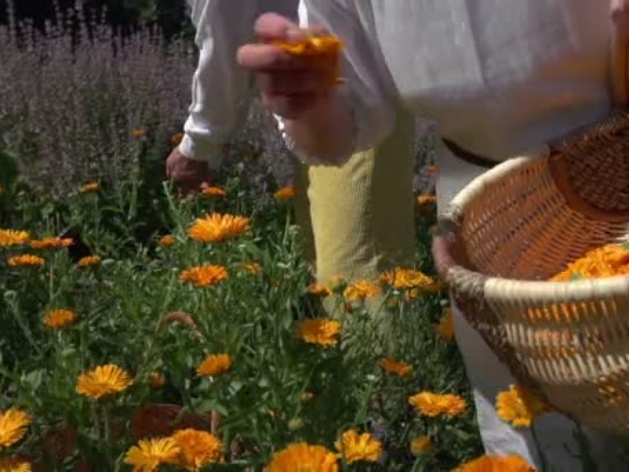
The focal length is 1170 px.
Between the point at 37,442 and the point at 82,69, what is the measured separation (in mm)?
2694

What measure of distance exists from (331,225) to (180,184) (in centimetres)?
36

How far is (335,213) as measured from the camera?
84.4 inches

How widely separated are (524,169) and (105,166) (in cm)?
215

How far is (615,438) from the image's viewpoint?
1.33 m

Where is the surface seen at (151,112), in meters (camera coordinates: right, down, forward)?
(-0.53, -0.40, 3.78)

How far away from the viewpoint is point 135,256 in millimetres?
2621

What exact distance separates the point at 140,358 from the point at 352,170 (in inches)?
22.8

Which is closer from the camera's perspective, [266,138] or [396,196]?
[396,196]

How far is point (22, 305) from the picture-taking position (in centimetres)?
214

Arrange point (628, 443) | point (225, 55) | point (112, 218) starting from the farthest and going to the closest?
point (112, 218) → point (225, 55) → point (628, 443)

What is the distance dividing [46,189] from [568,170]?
2.21 meters

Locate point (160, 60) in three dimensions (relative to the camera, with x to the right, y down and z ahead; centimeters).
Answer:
(-56, -64, 425)

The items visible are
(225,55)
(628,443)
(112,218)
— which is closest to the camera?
(628,443)

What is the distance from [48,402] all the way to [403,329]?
62 centimetres

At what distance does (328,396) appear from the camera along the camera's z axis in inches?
57.4

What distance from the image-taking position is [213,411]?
1431 millimetres

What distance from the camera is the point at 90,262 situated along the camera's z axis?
6.93 ft

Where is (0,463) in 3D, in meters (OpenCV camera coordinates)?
(-0.32, 0.23, 1.20)

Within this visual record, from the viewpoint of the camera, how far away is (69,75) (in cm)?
389

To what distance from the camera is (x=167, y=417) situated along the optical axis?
1.54m

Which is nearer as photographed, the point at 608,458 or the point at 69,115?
the point at 608,458

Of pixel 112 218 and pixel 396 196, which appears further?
pixel 112 218
